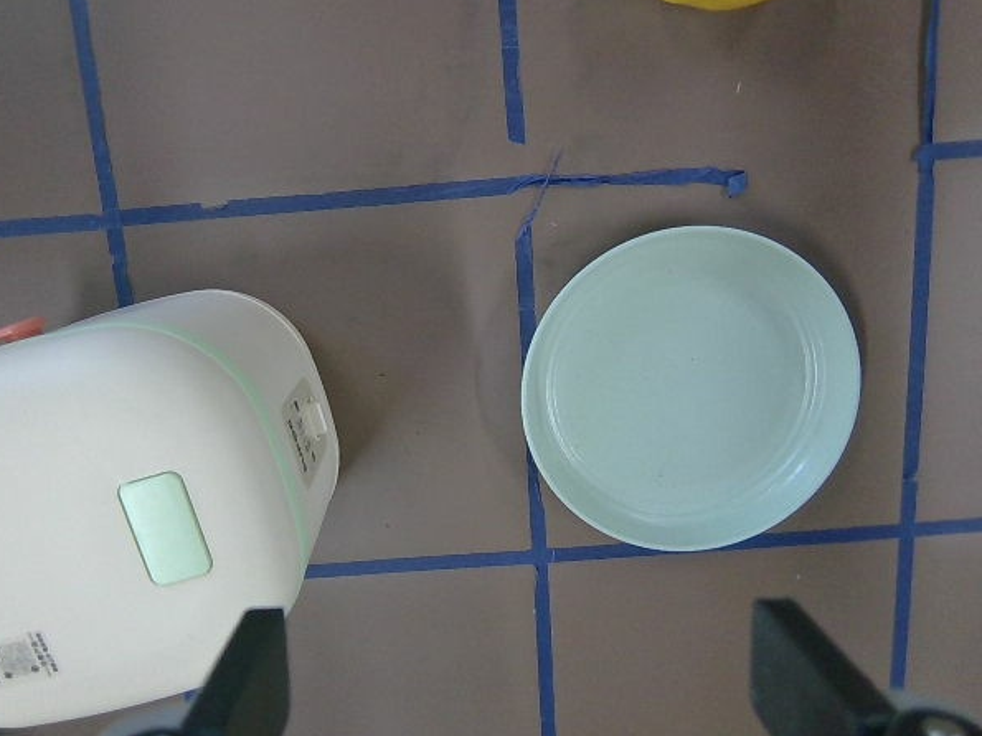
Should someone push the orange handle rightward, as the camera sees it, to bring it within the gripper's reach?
yes
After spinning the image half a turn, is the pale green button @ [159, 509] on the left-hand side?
no
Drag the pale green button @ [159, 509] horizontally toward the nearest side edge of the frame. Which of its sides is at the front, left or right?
left
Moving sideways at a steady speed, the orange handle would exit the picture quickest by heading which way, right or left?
left
